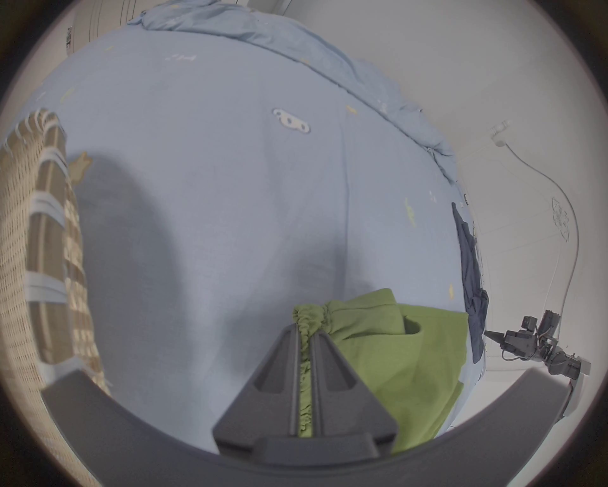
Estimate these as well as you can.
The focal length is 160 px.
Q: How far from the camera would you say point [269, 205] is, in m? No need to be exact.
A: 0.13 m
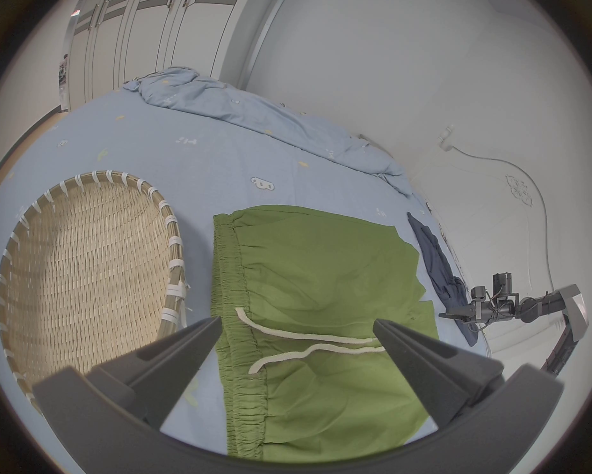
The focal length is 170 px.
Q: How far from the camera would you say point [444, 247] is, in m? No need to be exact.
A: 0.71 m
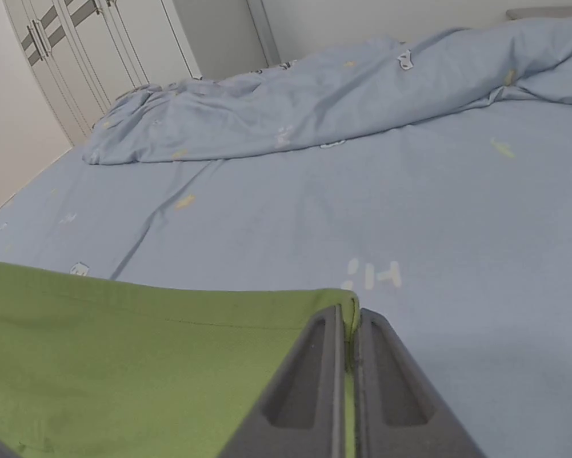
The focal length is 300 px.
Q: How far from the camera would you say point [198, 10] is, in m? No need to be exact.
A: 0.98 m
